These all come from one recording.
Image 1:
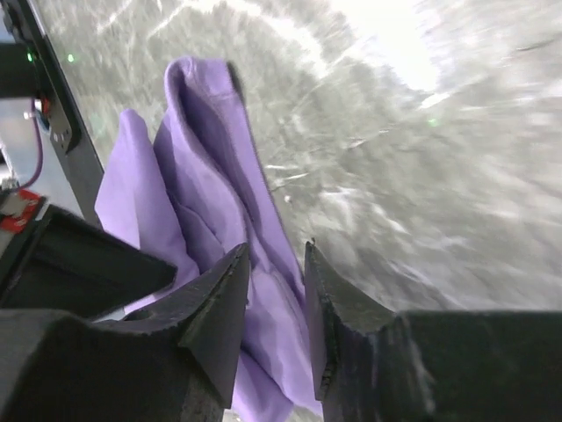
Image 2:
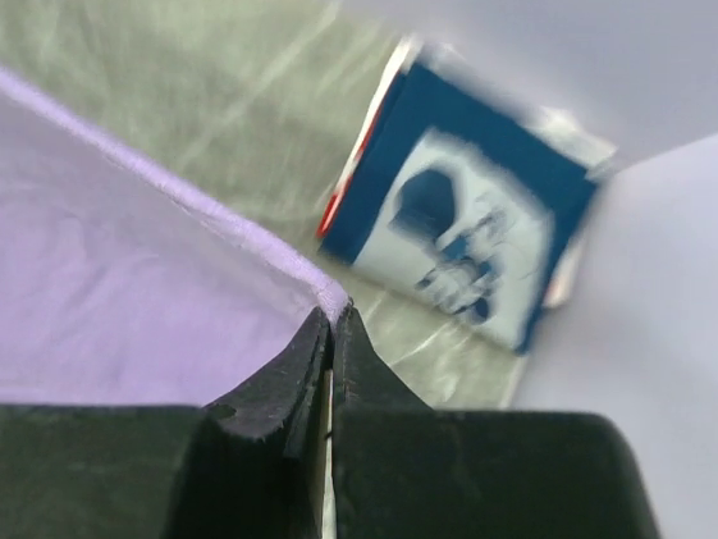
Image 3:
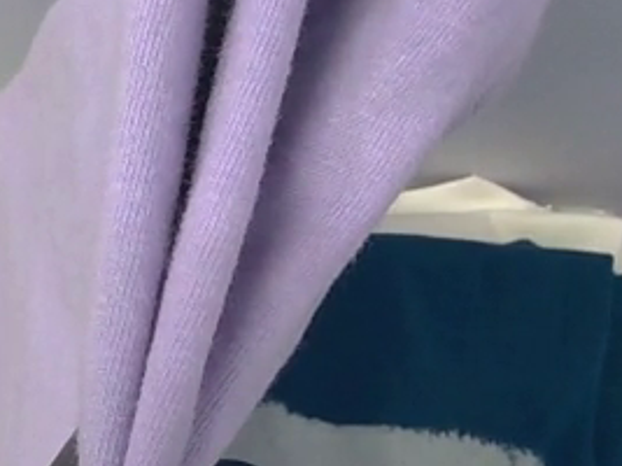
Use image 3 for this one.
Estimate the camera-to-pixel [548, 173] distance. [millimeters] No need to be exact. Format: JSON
{"answer_mm": 397}
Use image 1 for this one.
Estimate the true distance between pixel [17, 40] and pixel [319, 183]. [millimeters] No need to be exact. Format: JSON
{"answer_mm": 463}
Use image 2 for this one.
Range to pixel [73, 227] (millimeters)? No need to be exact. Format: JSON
{"answer_mm": 389}
